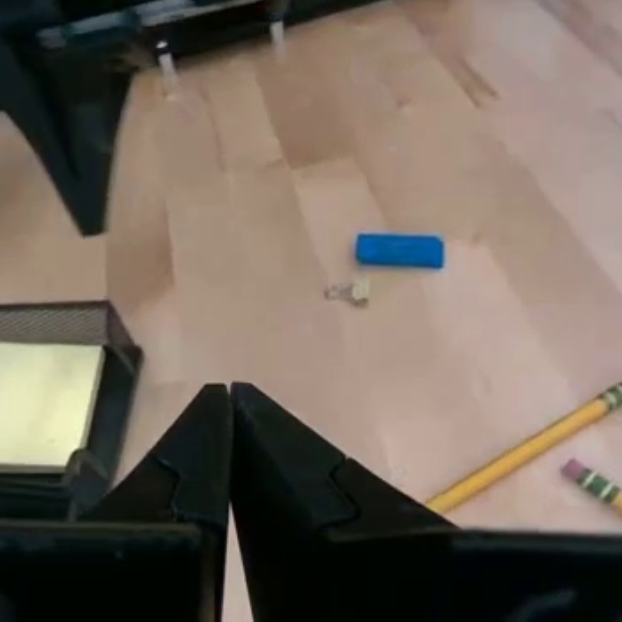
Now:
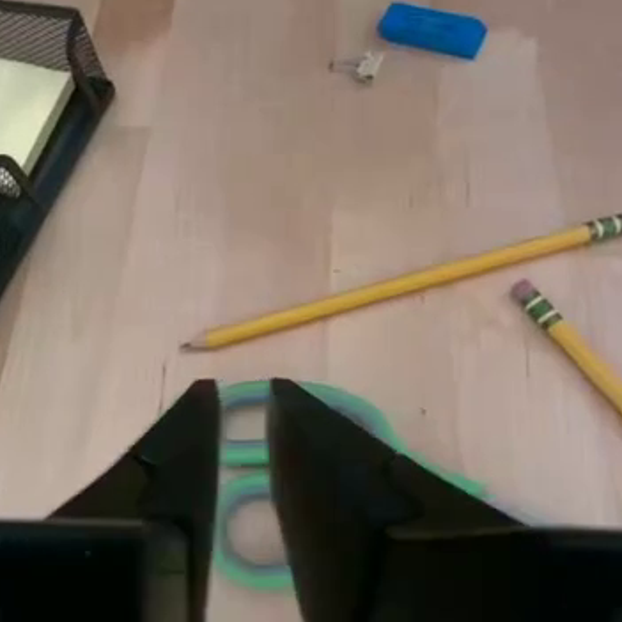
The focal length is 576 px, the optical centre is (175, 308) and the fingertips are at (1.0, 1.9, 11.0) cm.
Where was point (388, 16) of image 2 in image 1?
[361, 246]
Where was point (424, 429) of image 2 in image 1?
out of view
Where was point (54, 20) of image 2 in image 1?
[84, 311]
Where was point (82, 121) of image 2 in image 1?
[122, 386]
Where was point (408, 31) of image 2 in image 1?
[381, 255]
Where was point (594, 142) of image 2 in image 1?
[570, 322]
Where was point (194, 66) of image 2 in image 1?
[207, 313]
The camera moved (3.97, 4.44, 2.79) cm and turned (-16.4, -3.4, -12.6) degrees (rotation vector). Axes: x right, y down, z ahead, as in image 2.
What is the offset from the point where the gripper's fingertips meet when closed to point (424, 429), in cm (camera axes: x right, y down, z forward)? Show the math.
Match in image 1: out of view, so can't triangulate
Depth by eye ≈ 21.3 cm
Right of the camera = (x - centre x) * depth / focal length = (424 - 175) * 21.3 / 576 = 9.2 cm
Down from the camera = (y - centre y) * depth / focal length = (429 - 308) * 21.3 / 576 = 4.5 cm
From the fingertips = (right, down, depth) - fingertips = (9.2, 4.5, 21.3) - (1.0, 1.9, 11.0) = (8.2, 2.6, 10.3) cm
Is that point where the fingertips would close? no
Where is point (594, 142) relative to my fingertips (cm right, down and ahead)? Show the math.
Match in image 1: (570, 322)
Lens distortion: small
Without the rotation = (570, 322) rotated by (16.4, 3.4, 12.6) degrees = (633, 249)
Disparity in y = 249 - 142 = 107 px
Pixels from centre = 249 - 308 = -59 px
Depth = (focal length * move down - pixels from centre * move ahead) / disparity = (576 * 4.44 - (-59) * 2.79) / 107 = (2557.44 - (-164.61)) / 107 = 2722.05 / 107 = 25.4 cm
Right of the camera ≈ 18.8 cm
Down from the camera ≈ -7.4 cm
From the fingertips = (right, down, depth) - fingertips = (18.8, -7.4, 25.4) - (1.0, 1.9, 11.0) = (17.8, -9.3, 14.4) cm
Is that point where the fingertips would close? no
